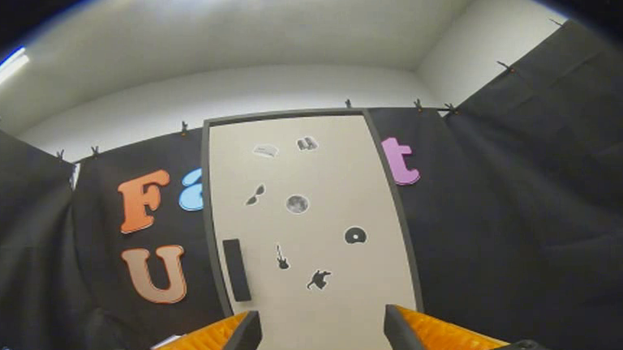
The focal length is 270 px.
[request] What is the depth value of the dark vertical handle at <236, 270>? Tell me briefly.
[reply] Approximately 51.6 centimeters.
[request] Is the cabinet at <312, 245> less than 93 centimeters out from the lens?
[reply] Yes
[request] need distance the dark vertical handle at <236, 270> to the cabinet at <312, 245>
Tell me briefly.
[reply] Roughly 17.9 centimeters in a straight line.
[request] Are the camera and the surface at <467, 281> separated by more than 60 centimeters?
[reply] Yes
[request] distance the surface at <430, 295> and the surface at <281, 335>
Tell me briefly.
[reply] Somewhere around 72.2 centimeters.
[request] Please tell me the depth of the surface at <95, 167> as seen from the camera. Tell me briefly.
[reply] Roughly 117.1 centimeters from the viewpoint.
[request] Distance from camera to the surface at <401, 155>: does it exceed 70 centimeters?
[reply] Yes
[request] Depth reading at the surface at <380, 181>? Tell me briefly.
[reply] Estimated at 63.4 centimeters.
